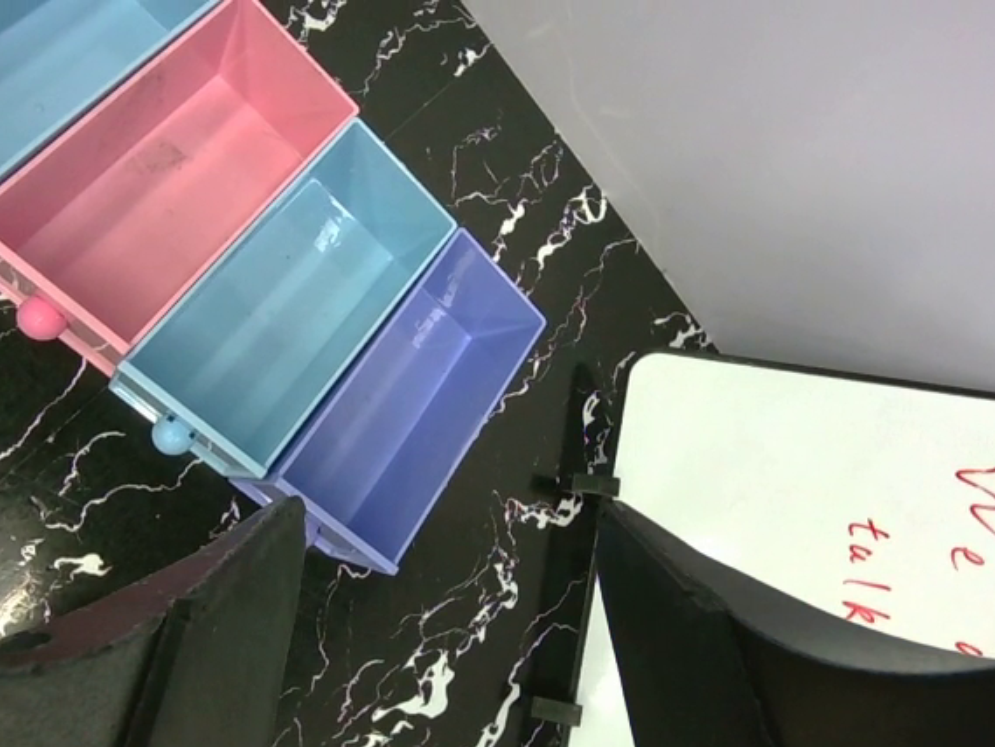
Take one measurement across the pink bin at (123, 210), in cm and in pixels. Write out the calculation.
Physical span ~ 17.7 cm
Edges: (17, 310), (298, 45)
Span in the image = sqrt((298 - 17)**2 + (310 - 45)**2) = 386 px
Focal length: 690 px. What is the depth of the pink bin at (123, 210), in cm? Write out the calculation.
Distance from the camera = focal length * physical span / span in the image = 690 * 17.7 / 386 = 31.6 cm
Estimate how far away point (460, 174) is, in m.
0.453
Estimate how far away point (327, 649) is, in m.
0.383
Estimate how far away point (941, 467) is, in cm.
43.0
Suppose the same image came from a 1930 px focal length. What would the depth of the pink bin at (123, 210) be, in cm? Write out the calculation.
Distance from the camera = focal length * physical span / span in the image = 1930 * 17.7 / 386 = 88.5 cm
